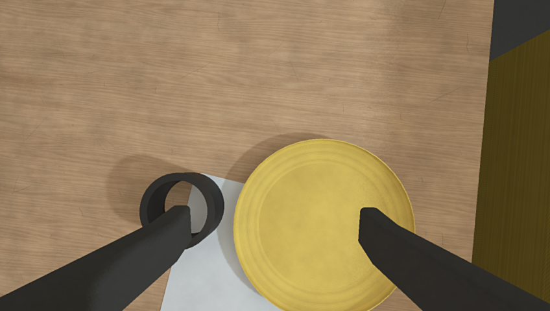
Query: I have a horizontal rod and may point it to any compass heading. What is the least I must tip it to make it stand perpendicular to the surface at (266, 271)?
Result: 73°
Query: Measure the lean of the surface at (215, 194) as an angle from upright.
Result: 0°
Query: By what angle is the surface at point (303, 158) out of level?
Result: 17°
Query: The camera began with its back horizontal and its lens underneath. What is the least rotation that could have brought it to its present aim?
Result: 4°
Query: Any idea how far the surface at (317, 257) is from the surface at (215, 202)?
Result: 155 millimeters
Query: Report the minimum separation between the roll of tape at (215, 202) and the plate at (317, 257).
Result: 18 millimeters
